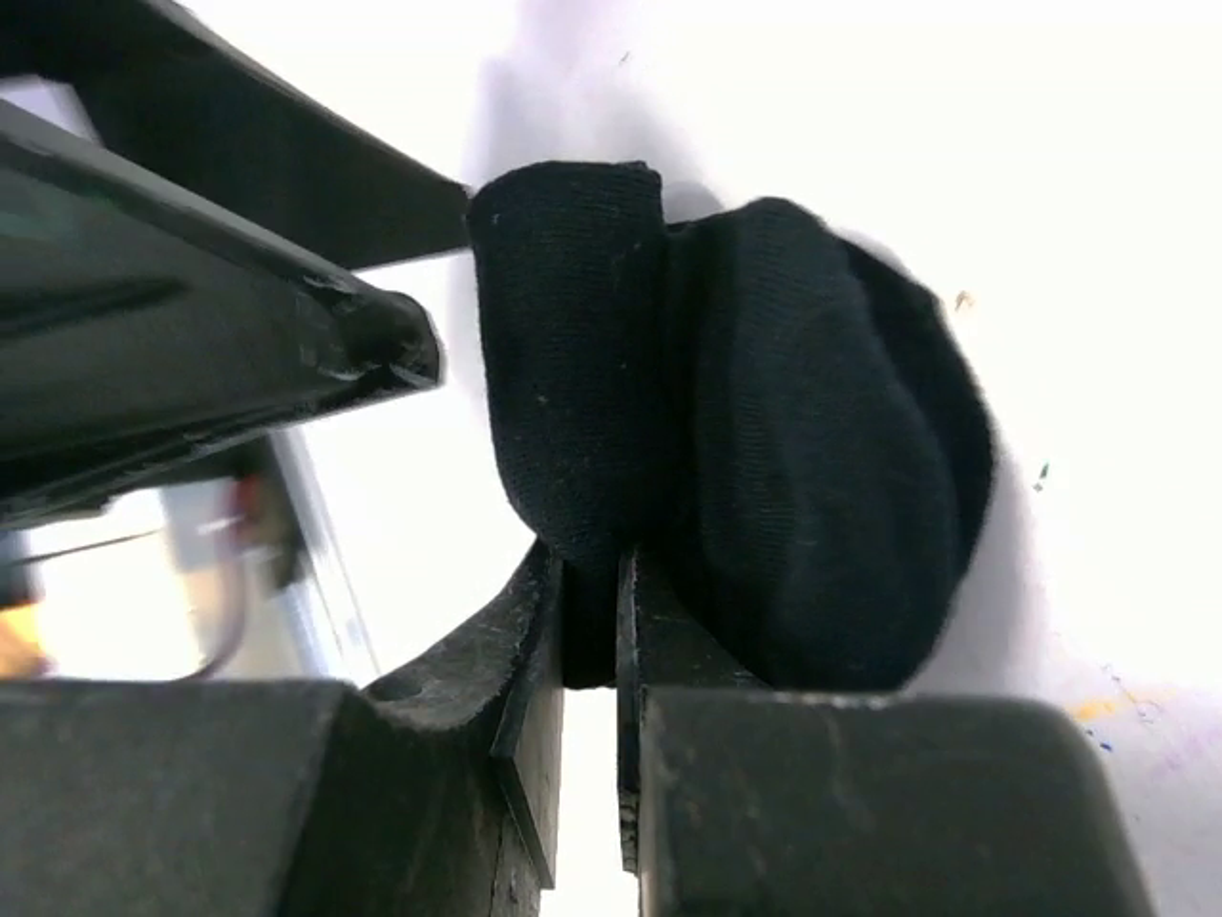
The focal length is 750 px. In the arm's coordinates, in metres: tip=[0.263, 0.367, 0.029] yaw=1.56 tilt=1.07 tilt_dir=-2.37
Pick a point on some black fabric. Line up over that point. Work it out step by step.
Black fabric: at (722, 390)
Where the gripper would land: (665, 532)
Offset right in the image ≈ 0.030 m
Offset up in the image ≈ 0.033 m
Image right, in the arm's axes = (cos(yaw), sin(yaw)) = (cos(1.56), sin(1.56)) = (0.011, 1.000)
Image up, in the arm's axes = (-sin(yaw), cos(yaw)) = (-1.000, 0.011)
Move = offset right × image right + offset up × image up = 0.030 × (0.011, 1.000) + 0.033 × (-1.000, 0.011) = (-0.033, 0.030) m
Goal = tip + move = (0.263, 0.367) + (-0.033, 0.030) = (0.230, 0.397) m
Length of the move = √((-0.033)² + 0.030²) = 0.045 m
Lined up already (within 0.02 m)? 0.045 ≥ 0.02, so no
